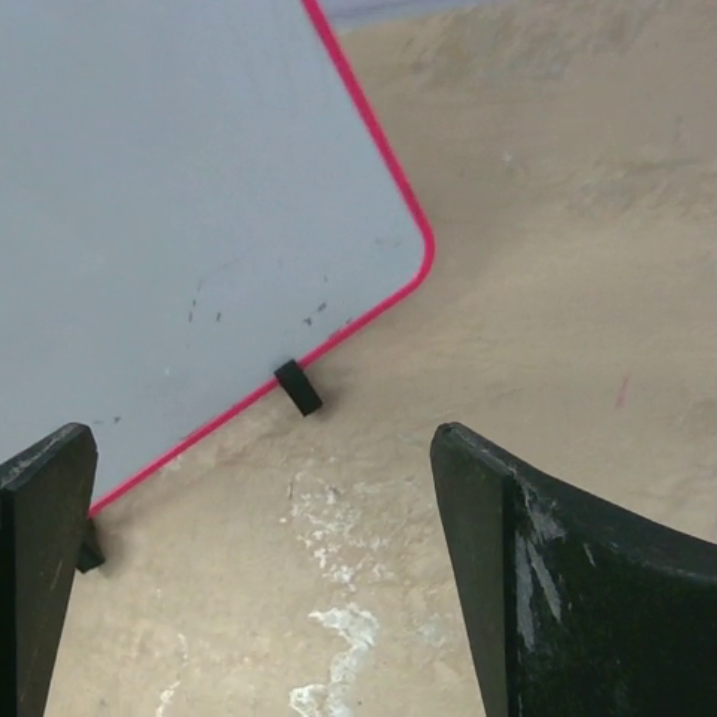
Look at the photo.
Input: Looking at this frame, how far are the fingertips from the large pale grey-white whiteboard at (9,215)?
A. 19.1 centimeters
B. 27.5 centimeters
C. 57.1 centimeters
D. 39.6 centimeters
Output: A
